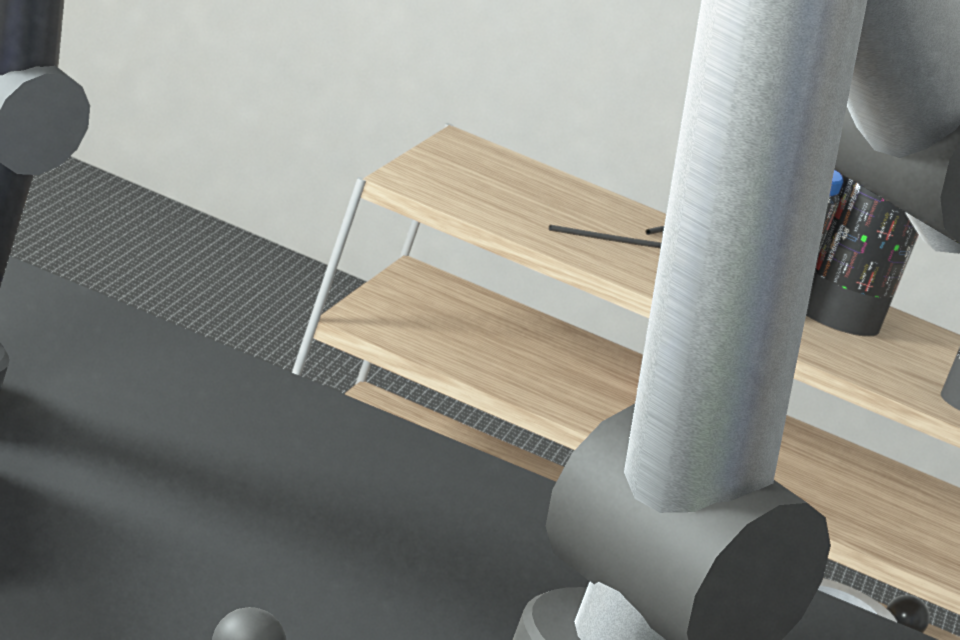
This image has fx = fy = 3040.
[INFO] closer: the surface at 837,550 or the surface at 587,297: The surface at 837,550.
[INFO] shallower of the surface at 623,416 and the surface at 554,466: The surface at 623,416.
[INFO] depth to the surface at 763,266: 1.57 m.
